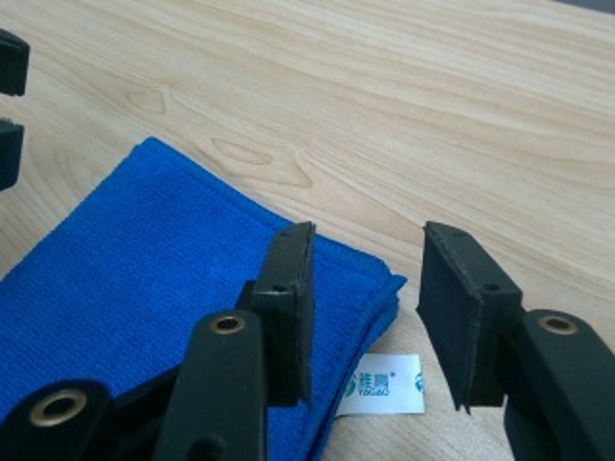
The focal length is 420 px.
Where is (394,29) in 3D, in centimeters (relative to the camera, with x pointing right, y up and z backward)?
(5.3, 12.0, -24.7)

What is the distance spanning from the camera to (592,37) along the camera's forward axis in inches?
8.76

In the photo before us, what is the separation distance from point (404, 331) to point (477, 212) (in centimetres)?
6.3

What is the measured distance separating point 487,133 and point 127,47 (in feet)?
0.737

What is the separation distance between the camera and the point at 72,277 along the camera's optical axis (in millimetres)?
178

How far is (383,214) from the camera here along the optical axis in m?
0.182

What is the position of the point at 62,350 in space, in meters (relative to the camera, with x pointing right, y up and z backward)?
(-0.092, -0.045, -0.162)

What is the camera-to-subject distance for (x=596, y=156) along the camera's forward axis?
0.183 m

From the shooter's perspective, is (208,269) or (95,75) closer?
(208,269)

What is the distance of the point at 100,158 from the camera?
0.223m

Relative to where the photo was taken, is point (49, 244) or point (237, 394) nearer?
point (237, 394)

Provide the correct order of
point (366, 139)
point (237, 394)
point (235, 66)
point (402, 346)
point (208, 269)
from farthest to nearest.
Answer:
1. point (235, 66)
2. point (366, 139)
3. point (208, 269)
4. point (402, 346)
5. point (237, 394)

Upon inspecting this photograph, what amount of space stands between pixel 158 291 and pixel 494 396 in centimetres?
13.5

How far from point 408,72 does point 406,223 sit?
0.322 ft

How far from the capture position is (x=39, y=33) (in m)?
0.290

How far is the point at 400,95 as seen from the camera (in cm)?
21.8

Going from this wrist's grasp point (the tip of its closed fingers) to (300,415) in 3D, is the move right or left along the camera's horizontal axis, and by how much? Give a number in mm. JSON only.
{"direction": "left", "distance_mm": 18}

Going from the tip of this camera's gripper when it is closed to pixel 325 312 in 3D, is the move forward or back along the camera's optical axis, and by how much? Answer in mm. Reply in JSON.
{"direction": "forward", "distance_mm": 36}

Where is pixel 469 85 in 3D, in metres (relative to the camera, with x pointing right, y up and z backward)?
(0.086, 0.077, -0.216)

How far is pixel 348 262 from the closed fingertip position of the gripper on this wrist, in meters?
0.051

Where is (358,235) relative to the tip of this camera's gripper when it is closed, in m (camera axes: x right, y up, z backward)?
(0.006, 0.004, -0.067)

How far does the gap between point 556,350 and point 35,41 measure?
0.345 m

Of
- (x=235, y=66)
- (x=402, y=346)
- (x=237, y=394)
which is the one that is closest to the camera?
(x=237, y=394)

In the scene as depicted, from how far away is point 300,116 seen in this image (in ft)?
0.719

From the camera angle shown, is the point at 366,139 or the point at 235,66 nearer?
the point at 366,139

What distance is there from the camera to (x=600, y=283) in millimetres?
154

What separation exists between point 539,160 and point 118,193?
0.633ft
